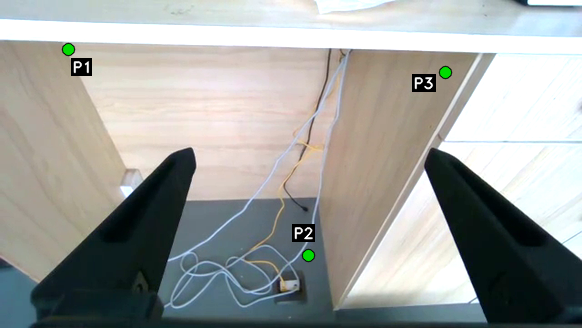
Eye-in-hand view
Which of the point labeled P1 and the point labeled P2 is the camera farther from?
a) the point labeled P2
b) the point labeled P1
a)

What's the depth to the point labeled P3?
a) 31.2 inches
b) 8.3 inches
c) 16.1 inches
c)

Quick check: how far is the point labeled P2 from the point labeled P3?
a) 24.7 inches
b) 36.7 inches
b)

